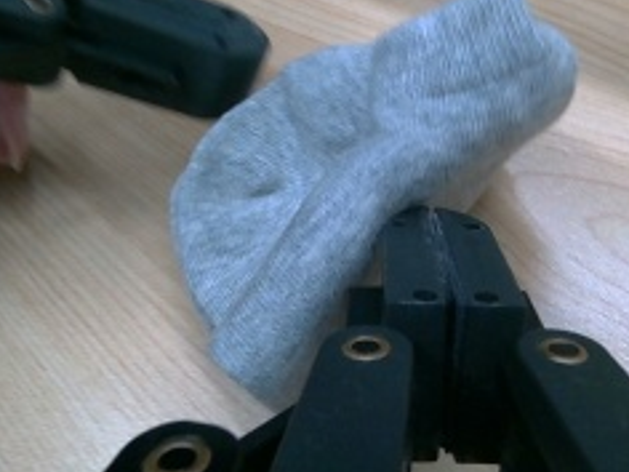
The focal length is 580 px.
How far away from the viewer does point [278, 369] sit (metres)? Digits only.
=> 0.096
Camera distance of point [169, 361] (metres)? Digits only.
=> 0.137
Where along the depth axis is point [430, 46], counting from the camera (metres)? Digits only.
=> 0.089
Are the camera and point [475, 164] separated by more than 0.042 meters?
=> yep
